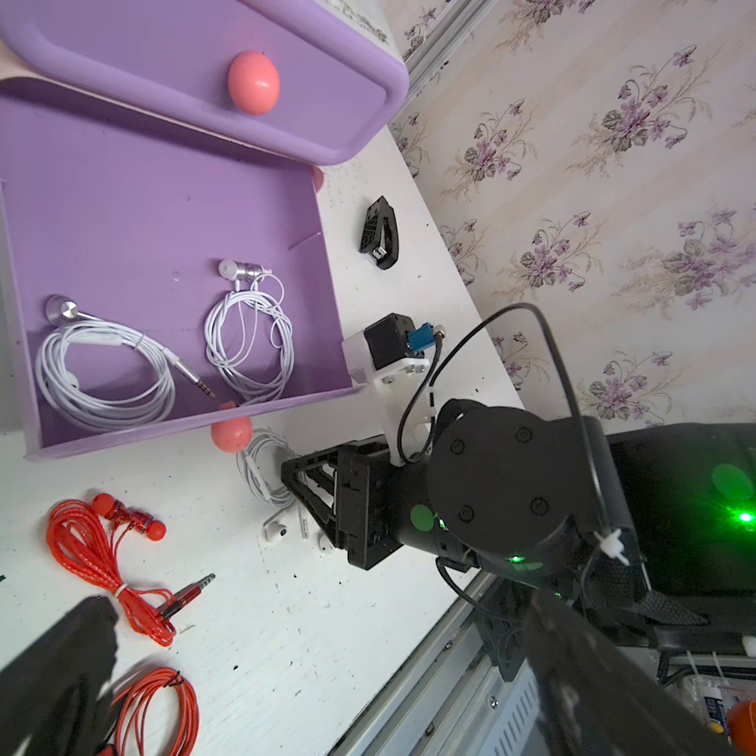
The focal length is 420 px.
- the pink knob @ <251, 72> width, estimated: 2.3 centimeters.
